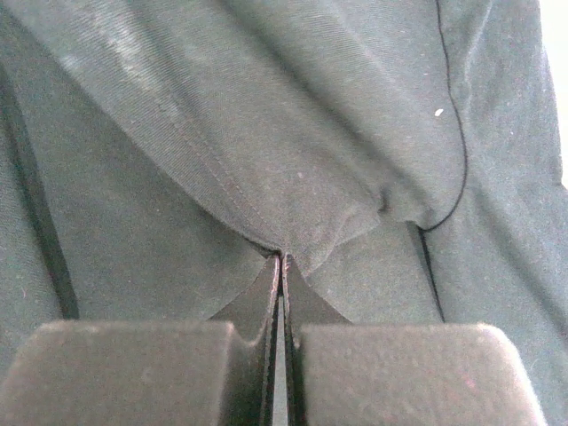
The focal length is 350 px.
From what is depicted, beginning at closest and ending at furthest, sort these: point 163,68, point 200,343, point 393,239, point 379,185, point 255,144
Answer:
point 200,343, point 163,68, point 255,144, point 379,185, point 393,239

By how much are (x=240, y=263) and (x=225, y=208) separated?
3.5 cm

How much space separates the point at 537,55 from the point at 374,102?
0.13 m

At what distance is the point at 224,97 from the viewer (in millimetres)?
161

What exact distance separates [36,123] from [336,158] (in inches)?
5.61

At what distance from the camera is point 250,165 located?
0.17 m

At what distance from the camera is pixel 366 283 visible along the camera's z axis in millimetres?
215

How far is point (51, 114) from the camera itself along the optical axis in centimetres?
15.6

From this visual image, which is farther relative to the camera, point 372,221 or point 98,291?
point 372,221

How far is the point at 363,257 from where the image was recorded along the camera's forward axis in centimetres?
21.3

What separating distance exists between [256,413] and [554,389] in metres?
0.30

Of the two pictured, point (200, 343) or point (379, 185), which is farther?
point (379, 185)

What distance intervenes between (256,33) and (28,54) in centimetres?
10.0

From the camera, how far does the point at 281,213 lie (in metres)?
0.18

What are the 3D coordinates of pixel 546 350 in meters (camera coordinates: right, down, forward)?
(0.189, 0.096, 0.249)

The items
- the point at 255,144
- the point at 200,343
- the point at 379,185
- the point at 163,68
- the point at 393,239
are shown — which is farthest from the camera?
the point at 393,239

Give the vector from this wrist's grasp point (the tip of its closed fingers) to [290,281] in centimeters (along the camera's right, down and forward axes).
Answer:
(0.3, 0.1, -3.9)

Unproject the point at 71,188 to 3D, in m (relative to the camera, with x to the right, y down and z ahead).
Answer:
(-0.100, -0.013, 0.163)

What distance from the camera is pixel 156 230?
0.17 meters

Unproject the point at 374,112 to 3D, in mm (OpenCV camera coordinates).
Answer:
(45, -52, 174)

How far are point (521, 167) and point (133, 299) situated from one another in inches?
9.91

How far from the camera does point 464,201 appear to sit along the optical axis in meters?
0.22

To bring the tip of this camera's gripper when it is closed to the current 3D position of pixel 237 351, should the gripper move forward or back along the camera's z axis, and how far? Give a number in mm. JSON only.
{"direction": "back", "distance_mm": 110}

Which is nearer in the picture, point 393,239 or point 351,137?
point 351,137

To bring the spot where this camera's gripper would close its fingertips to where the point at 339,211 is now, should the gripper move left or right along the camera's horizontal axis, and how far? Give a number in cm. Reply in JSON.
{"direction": "right", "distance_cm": 3.2}

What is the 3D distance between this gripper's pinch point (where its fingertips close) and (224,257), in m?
0.04

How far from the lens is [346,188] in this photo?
191 mm
